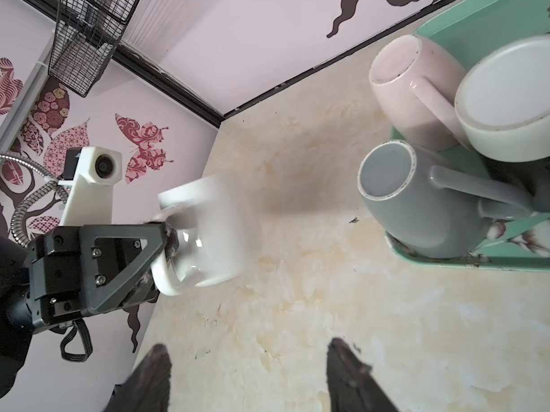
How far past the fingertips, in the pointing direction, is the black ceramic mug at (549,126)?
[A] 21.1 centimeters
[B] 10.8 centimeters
B
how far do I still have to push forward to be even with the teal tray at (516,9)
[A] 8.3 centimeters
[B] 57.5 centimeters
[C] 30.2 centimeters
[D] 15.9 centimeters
C
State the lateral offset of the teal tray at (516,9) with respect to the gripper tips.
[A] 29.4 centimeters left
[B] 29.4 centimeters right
B
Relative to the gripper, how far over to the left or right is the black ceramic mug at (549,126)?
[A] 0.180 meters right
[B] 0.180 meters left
A
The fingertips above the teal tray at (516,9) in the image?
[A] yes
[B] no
B
